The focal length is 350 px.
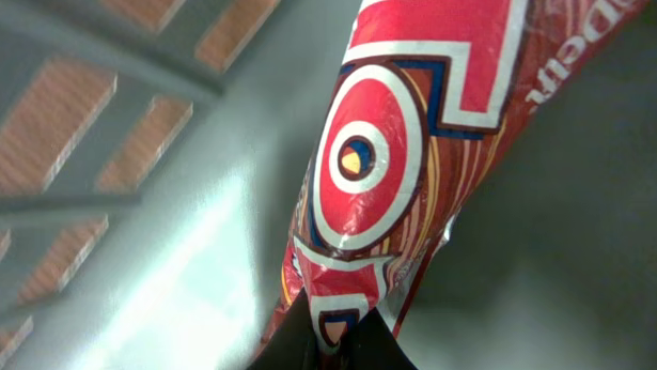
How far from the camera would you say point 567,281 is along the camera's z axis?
9.5 centimetres

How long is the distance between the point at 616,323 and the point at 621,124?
5.4 centimetres

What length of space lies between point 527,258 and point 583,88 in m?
0.05

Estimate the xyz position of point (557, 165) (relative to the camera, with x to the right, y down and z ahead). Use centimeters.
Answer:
(6.1, -0.5, 9.3)

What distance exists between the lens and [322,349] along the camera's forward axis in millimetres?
70

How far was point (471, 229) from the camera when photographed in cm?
9.7

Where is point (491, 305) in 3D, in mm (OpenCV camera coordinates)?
(46, 34, 98)

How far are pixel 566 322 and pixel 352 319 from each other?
0.07 m

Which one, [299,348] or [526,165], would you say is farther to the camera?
[526,165]

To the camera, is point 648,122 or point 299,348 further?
point 648,122

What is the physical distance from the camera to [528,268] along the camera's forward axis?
0.316ft

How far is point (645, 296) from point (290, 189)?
0.331 feet

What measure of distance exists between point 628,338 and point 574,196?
0.04 meters

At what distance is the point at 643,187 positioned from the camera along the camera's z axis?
0.09 metres

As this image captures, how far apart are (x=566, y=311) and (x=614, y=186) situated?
0.120 feet

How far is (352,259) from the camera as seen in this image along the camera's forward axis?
0.218 feet

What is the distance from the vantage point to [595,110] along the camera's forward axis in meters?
0.09

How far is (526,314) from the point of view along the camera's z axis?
0.10 meters

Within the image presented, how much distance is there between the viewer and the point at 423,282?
0.10 metres

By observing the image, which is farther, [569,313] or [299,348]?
[569,313]

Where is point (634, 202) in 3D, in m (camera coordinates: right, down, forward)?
(0.081, 0.005, 0.091)
